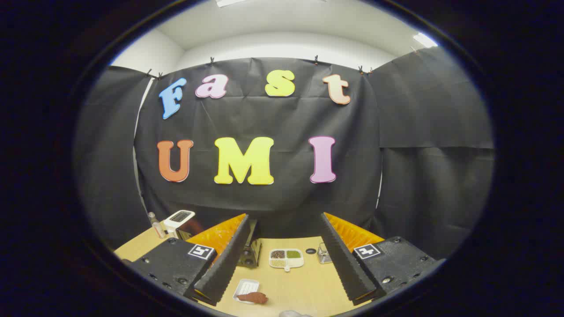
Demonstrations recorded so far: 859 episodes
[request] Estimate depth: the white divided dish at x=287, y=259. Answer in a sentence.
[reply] The white divided dish at x=287, y=259 sits 496 mm from the camera.
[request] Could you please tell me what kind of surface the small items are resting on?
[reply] A light wooden-looking tabletop
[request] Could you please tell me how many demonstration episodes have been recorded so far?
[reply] So far, 859 episodes have been recorded.
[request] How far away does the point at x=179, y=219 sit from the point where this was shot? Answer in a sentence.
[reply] Looking through the camera, the point at x=179, y=219 is about 534 mm away.
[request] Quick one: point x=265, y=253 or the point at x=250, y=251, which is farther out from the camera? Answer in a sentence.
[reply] Comparing how far the point at x=250, y=251 and point x=265, y=253 are from the camera, the farther is point x=265, y=253.
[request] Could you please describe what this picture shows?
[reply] A fisheye view shows two gripper jaws reaching over a light table with small items on it, in front of a black cloth backdrop with colourful letters spelling "Fast UMI".
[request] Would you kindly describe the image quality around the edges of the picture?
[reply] The edges are black and heavily vignetted, with a curved fisheye look.
